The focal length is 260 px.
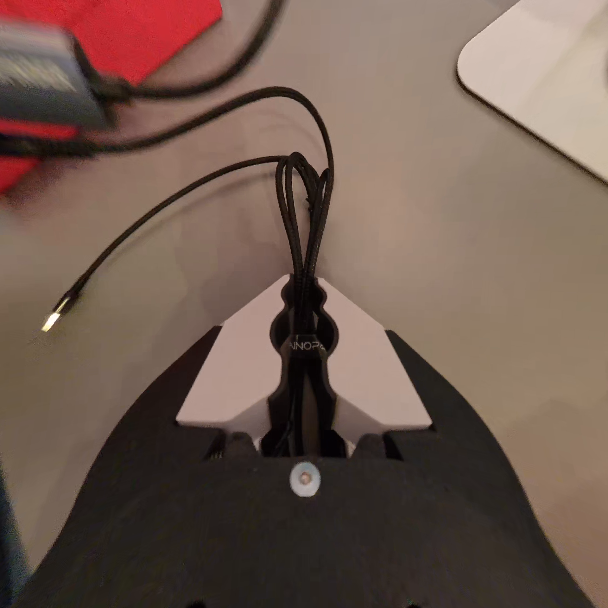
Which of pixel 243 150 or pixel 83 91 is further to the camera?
pixel 243 150

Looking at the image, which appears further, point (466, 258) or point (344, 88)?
point (344, 88)

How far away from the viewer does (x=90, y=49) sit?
190 mm

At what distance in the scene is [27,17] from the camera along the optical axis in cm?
16.2

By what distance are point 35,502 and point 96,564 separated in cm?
20.3

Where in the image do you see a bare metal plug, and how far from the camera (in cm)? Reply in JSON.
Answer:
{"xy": [52, 317], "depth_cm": 18.6}

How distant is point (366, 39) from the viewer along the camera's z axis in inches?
7.82

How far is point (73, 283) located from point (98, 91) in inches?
6.83

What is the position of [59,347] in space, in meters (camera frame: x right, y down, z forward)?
(-0.176, 0.032, 0.184)

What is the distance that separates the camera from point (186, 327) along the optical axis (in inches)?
6.76

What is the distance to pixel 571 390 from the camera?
12.9 centimetres

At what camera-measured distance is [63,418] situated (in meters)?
0.171

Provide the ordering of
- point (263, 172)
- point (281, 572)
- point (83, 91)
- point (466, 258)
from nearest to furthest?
point (281, 572) → point (83, 91) → point (466, 258) → point (263, 172)

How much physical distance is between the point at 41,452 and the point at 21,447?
17 mm

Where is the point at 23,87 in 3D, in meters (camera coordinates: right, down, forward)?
(-0.074, -0.057, 0.068)

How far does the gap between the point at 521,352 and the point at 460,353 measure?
3.0 cm

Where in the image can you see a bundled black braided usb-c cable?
(306, 230)

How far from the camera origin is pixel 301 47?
207 mm

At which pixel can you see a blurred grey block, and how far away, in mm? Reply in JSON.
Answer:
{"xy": [42, 82], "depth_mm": 67}

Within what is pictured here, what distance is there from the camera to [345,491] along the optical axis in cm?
4.8
